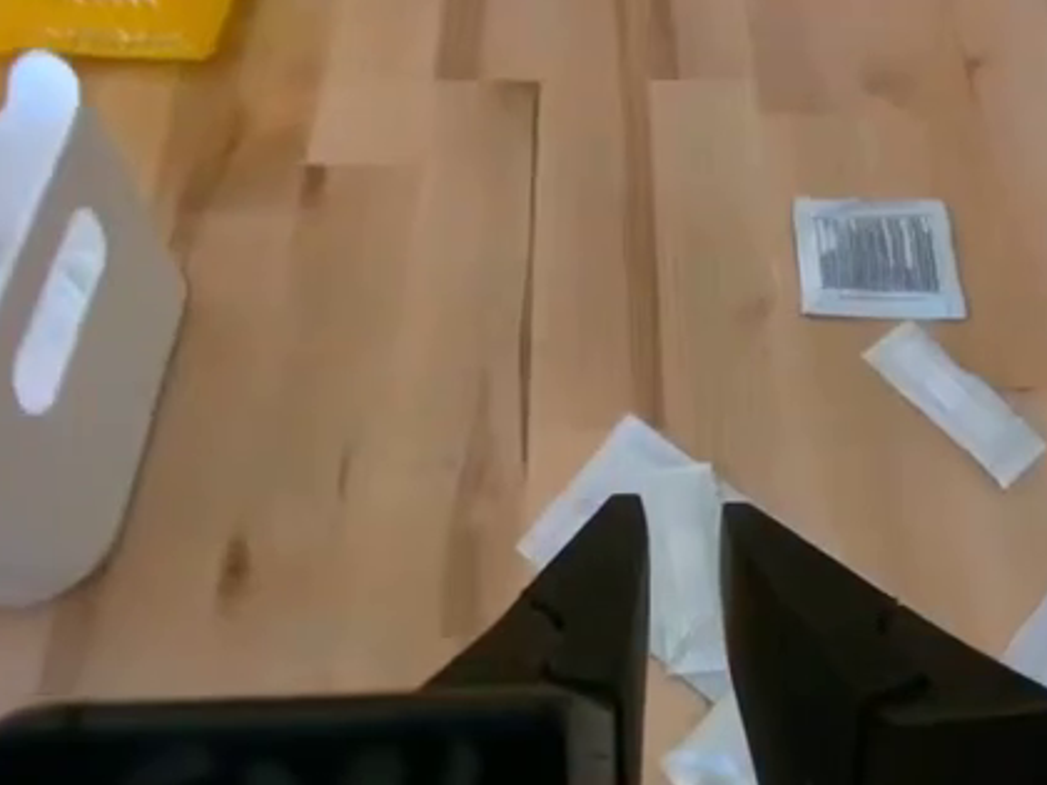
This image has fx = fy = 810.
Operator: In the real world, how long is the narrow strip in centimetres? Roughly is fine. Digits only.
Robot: 6
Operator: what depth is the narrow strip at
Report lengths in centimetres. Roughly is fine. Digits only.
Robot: 26
